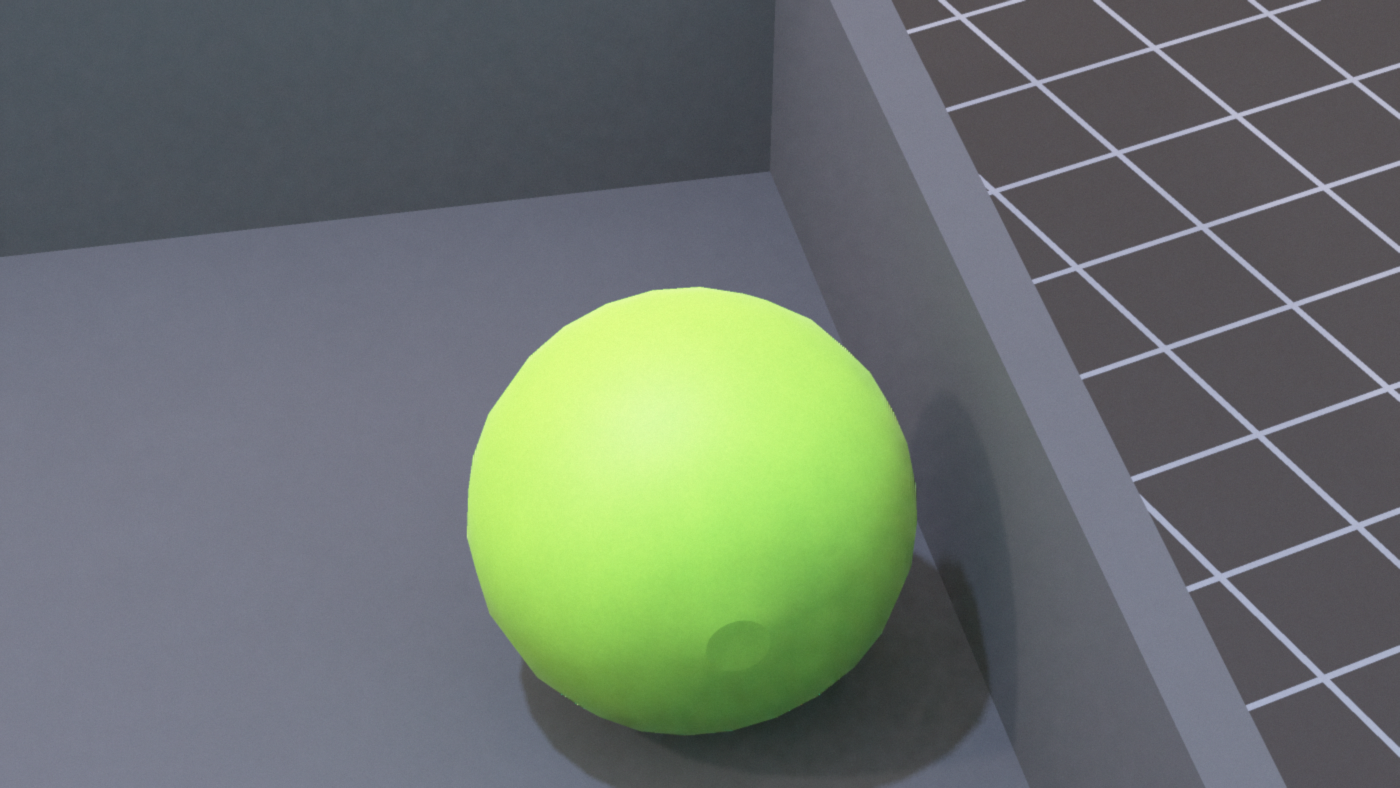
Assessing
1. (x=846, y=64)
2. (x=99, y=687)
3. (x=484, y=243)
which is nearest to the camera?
(x=99, y=687)

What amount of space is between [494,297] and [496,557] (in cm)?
15.1

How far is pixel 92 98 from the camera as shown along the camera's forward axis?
0.771m

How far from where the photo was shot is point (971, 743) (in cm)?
67.1

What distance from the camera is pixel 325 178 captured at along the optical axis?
2.610 ft

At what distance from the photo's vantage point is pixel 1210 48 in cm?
87.1

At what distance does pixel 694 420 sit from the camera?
0.622 meters

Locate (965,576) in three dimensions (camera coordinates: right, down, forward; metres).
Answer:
(0.051, 0.035, 0.689)

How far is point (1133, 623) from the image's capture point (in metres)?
0.589

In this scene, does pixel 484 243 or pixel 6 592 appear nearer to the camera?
pixel 6 592

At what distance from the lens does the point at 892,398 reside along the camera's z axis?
730 millimetres

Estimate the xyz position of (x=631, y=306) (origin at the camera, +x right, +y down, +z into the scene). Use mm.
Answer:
(-12, -16, 646)

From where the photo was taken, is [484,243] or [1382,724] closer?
[1382,724]

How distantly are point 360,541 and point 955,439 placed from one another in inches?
4.77

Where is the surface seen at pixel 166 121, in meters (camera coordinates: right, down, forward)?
(-0.115, -0.059, 0.778)

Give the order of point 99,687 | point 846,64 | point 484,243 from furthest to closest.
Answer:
point 484,243, point 846,64, point 99,687

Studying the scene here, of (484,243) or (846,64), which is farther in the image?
(484,243)

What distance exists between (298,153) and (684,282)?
8.9 centimetres

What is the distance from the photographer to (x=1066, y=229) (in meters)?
0.809

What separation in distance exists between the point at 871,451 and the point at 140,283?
0.213 metres

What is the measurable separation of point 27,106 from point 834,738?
9.09 inches

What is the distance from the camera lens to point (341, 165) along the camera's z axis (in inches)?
31.28

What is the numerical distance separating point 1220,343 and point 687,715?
0.618 feet
